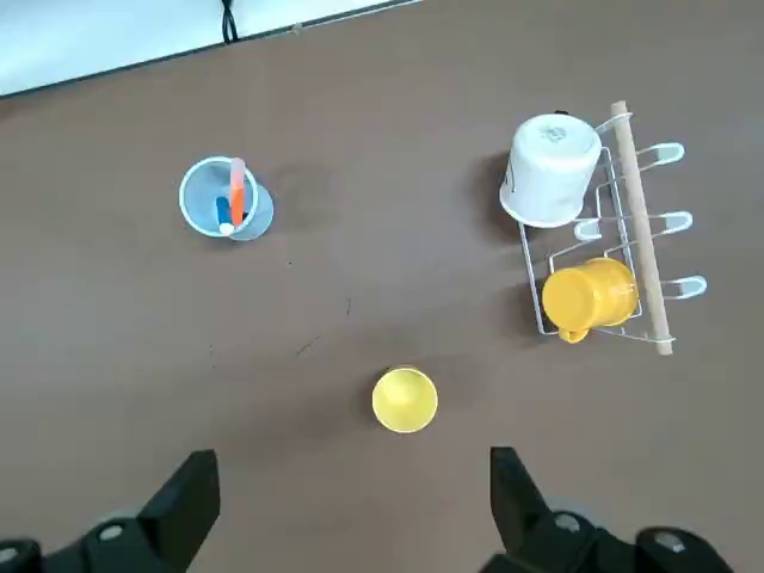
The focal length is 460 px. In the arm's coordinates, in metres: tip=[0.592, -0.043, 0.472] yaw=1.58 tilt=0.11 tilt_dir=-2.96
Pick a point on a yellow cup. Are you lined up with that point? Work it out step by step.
Yellow cup: at (406, 399)
Where the gripper would land: (385, 325)
Offset right in the picture ≈ 0.027 m
Offset up in the picture ≈ -0.088 m
Picture right, in the arm's axes = (cos(yaw), sin(yaw)) = (cos(1.58), sin(1.58)) = (-0.009, 1.000)
Picture up, in the arm's axes = (-sin(yaw), cos(yaw)) = (-1.000, -0.009)
Move = offset right · picture right + offset up · picture up = 0.027 · (-0.009, 1.000) + (-0.088) · (-1.000, -0.009) = (0.088, 0.028) m
Target = tip + move = (0.592, -0.043) + (0.088, 0.028) = (0.680, -0.015) m
Length of the move = √(0.088² + 0.028²) = 0.092 m
Lined up (within 0.02 m)? 0.092 ≥ 0.02, so no
